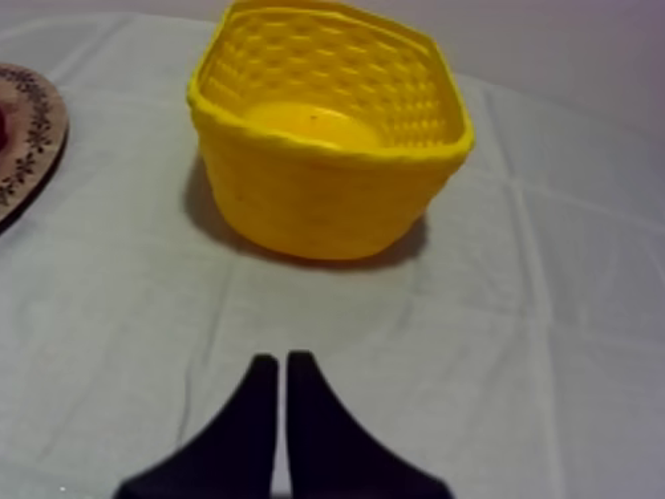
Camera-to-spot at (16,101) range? 39.3 cm
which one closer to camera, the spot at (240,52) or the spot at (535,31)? The spot at (240,52)
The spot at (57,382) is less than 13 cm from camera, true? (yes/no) No
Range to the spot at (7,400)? 23.1 cm
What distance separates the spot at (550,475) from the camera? 27.5 cm
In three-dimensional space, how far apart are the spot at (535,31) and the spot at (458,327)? 44.6 cm
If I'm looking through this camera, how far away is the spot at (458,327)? 34.0 cm
